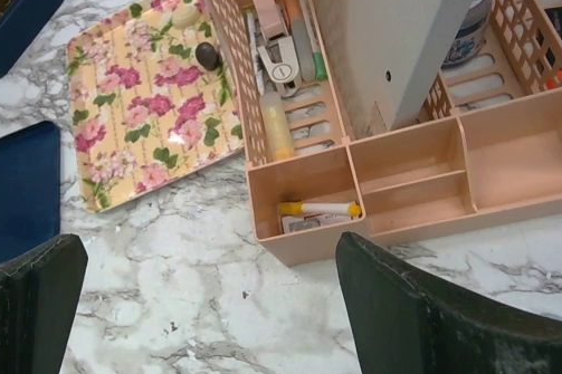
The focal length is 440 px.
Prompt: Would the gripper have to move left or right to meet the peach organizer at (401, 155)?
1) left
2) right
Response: 2

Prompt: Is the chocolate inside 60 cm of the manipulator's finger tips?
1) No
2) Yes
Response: 2

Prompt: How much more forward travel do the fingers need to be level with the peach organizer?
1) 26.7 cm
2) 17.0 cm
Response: 2

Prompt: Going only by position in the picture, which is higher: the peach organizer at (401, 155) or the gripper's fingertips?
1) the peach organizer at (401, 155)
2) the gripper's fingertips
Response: 1

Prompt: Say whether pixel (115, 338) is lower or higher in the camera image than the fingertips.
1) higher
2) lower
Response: 2

